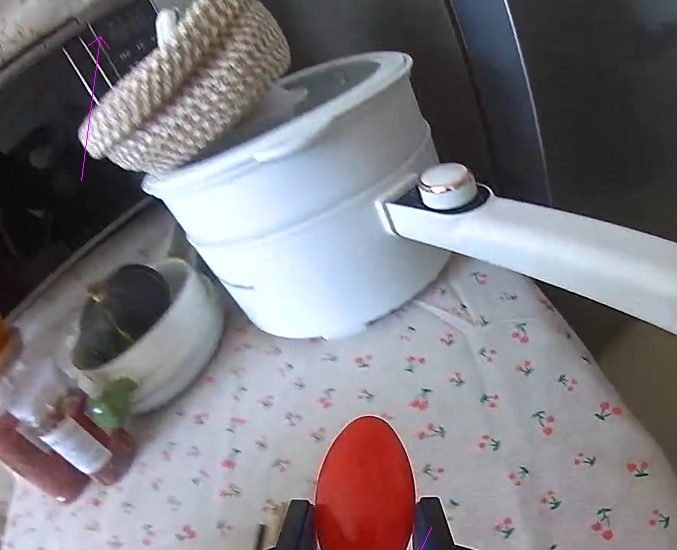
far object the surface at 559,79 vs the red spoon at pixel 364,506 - The surface at 559,79.
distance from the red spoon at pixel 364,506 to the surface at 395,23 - 481 millimetres.
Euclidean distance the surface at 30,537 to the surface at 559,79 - 677 millimetres.
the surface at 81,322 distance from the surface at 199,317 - 125 millimetres.
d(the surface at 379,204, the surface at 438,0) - 235 millimetres.
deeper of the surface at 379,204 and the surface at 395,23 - The surface at 395,23.
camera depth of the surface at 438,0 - 385 millimetres.
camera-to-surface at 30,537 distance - 346 millimetres.
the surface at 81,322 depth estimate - 411 millimetres.
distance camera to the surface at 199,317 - 414 millimetres.
